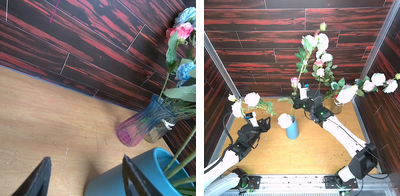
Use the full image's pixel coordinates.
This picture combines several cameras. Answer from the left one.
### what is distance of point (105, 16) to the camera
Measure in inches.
15.5 in.

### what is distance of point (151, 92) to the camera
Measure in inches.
28.7 in.

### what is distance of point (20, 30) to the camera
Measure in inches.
13.7 in.

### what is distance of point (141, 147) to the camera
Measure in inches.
21.4 in.

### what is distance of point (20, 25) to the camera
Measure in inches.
13.4 in.

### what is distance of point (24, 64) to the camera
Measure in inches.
16.5 in.

